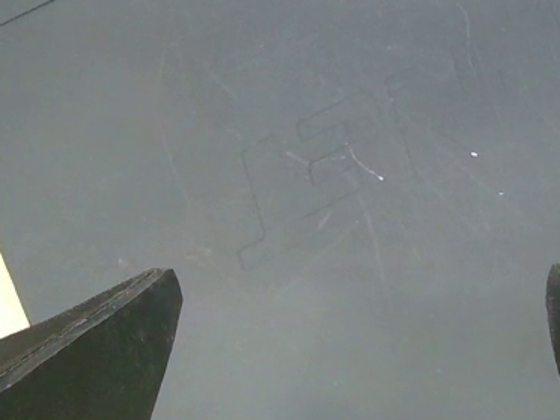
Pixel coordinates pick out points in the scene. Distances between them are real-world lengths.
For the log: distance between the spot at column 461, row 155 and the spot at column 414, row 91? 3.5 centimeters.
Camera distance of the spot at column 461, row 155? 26.8 centimeters.
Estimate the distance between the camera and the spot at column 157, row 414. 28.2 centimeters.
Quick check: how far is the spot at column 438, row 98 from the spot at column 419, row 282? 7.9 centimeters.
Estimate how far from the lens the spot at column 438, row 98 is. 27.3 centimeters.
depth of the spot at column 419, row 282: 26.6 centimeters.
